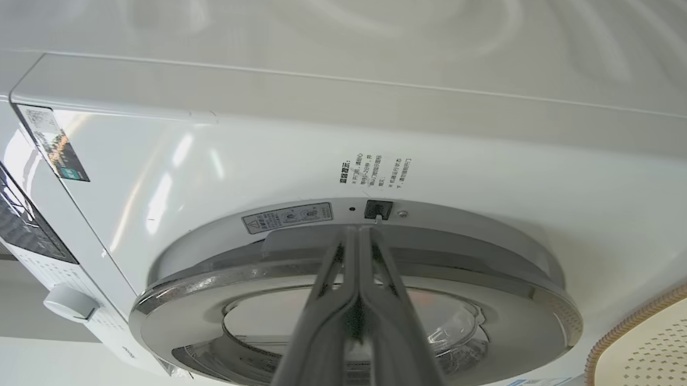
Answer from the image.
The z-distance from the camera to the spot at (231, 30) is 9 in.
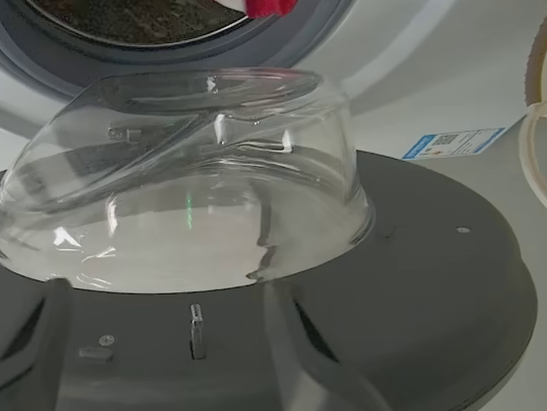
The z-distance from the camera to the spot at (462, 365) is 9 in.
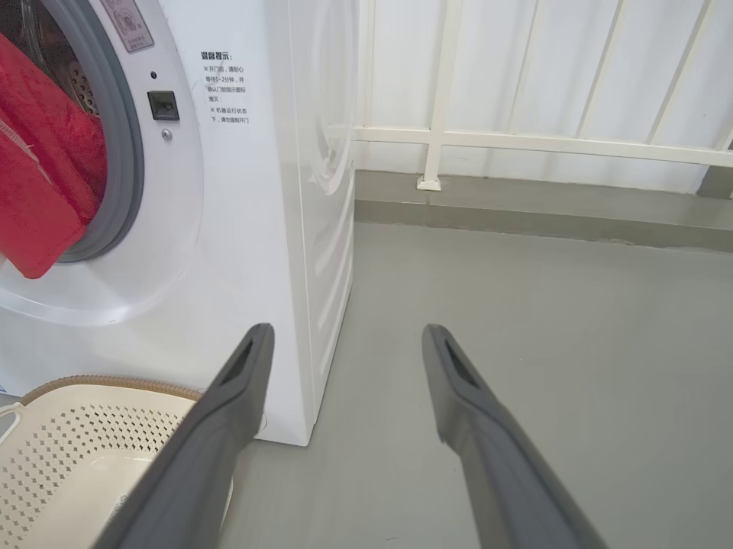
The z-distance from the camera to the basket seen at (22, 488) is 16 in.
